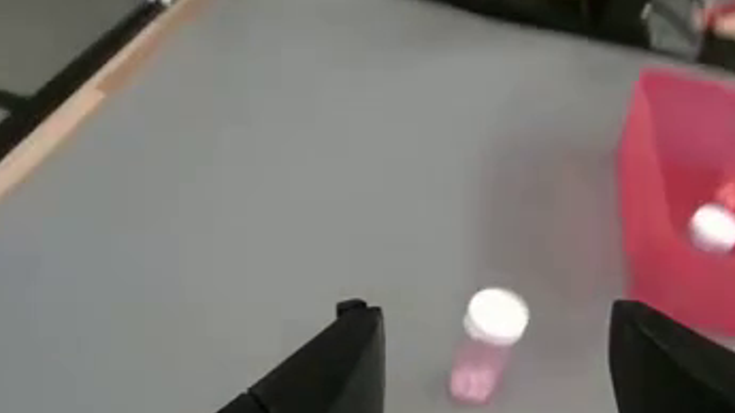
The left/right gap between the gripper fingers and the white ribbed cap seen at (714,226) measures 13 cm to the right.
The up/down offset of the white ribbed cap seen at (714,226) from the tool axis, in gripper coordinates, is 8 cm down.
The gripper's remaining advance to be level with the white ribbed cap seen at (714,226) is 25 cm.
